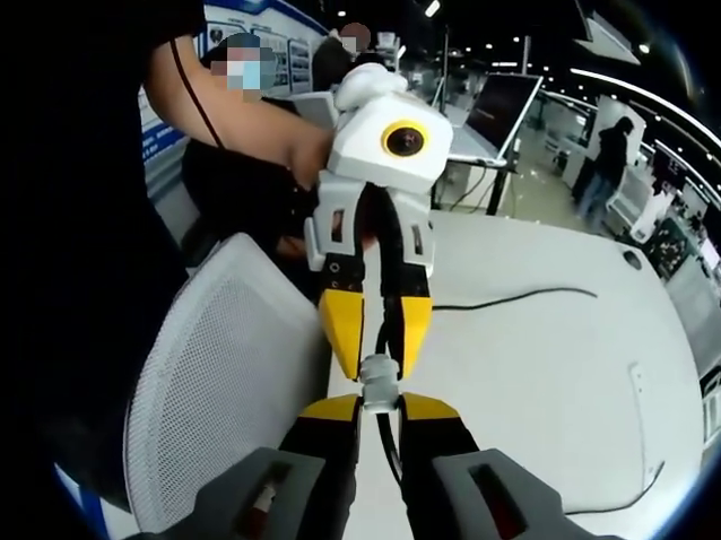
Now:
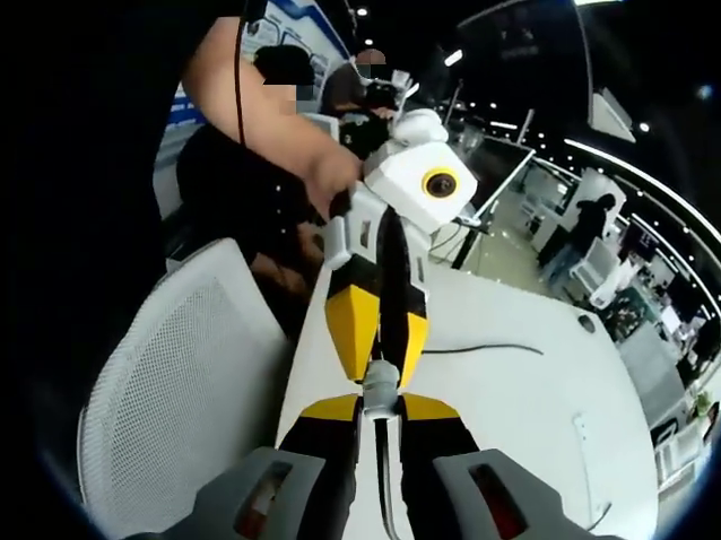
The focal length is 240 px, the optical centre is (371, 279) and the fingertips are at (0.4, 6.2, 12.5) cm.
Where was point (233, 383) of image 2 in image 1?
[274, 372]
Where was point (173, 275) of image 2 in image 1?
[191, 282]
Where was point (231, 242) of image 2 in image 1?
[243, 236]
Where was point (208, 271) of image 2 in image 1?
[226, 270]
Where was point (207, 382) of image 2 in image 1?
[247, 375]
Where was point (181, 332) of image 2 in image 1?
[211, 335]
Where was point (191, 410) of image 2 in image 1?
[236, 407]
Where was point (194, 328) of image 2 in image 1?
[224, 327]
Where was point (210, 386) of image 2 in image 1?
[251, 379]
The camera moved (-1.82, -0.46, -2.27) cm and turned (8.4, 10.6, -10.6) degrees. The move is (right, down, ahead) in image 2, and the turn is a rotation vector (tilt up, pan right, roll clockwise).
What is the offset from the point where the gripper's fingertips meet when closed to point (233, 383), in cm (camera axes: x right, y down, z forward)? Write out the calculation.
In image 1: (274, 372)
Lens distortion: too large to triangulate
Depth by eye: about 25.1 cm
Right of the camera: about -17.9 cm
Down from the camera: about 13.4 cm
Offset = (right, down, depth) - fingertips = (-17.9, 13.4, 25.1) - (0.4, 6.2, 12.5) = (-18.3, 7.2, 12.6) cm
Between the fingers? no
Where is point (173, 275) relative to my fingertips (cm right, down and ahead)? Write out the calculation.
In image 1: (191, 282)
Lens distortion: too large to triangulate
Depth by eye: about 18.1 cm
Right of the camera: about -20.1 cm
Down from the camera: about -0.5 cm
Offset = (right, down, depth) - fingertips = (-20.1, -0.5, 18.1) - (0.4, 6.2, 12.5) = (-20.5, -6.7, 5.6) cm
Between the fingers? no
